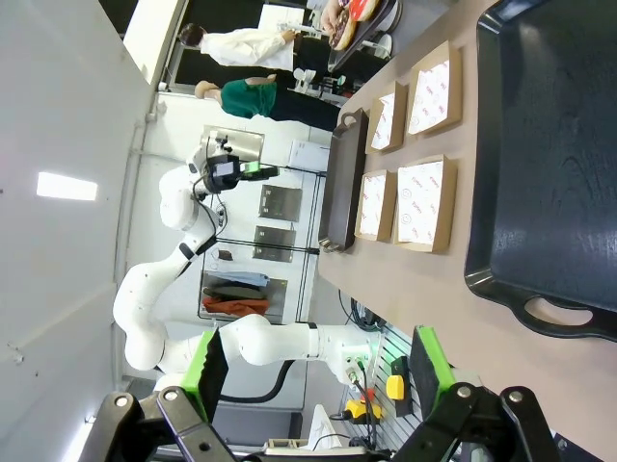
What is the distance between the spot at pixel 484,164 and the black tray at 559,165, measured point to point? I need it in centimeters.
Approximately 11.1 cm.
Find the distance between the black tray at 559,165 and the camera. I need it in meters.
Around 0.288 m.
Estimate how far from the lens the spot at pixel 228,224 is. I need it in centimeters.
I'd estimate 418.7 cm.
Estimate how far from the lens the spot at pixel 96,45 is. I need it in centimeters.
It's roughly 225.4 cm from the lens.
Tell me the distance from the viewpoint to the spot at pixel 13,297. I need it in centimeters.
Approximately 166.6 cm.
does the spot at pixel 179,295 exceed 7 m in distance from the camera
no
